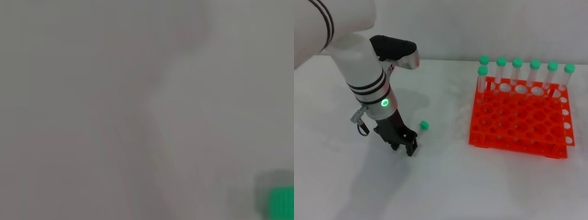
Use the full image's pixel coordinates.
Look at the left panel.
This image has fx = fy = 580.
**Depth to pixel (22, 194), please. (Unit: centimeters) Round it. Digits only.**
18

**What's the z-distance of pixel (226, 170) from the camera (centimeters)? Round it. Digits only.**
20

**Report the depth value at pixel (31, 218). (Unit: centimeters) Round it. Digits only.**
18

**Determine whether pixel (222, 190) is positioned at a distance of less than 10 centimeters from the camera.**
nope

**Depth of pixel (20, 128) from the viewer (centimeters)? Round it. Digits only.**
18

